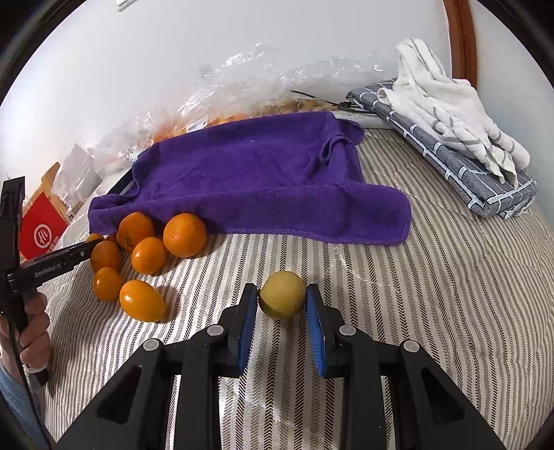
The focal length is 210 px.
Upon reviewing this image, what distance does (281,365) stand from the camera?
104 millimetres

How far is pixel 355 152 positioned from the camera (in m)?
0.19

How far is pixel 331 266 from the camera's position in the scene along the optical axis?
143mm

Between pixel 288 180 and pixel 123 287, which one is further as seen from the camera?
pixel 288 180

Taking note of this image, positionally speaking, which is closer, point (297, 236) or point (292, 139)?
point (297, 236)

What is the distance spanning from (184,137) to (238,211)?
262 mm

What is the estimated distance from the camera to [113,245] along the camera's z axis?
17.3 cm

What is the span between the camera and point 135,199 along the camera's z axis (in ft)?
0.85

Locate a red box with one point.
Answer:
[42, 232]

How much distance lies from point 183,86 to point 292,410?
0.59m

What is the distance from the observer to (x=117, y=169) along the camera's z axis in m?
0.39

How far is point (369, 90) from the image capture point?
27.6cm

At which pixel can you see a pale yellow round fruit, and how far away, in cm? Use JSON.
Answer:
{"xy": [282, 294], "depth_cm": 10.4}

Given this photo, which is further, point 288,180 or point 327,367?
point 288,180

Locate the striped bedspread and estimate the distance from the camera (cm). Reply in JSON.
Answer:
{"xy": [433, 312], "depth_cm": 10.5}

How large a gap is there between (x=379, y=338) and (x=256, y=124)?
316mm

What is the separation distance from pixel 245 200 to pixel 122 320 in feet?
0.49

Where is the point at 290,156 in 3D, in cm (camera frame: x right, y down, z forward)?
(1.1, -9.6, 24.7)

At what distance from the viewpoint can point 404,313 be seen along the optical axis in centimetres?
11.0

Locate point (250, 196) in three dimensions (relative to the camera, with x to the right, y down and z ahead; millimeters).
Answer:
(-23, -29, 155)
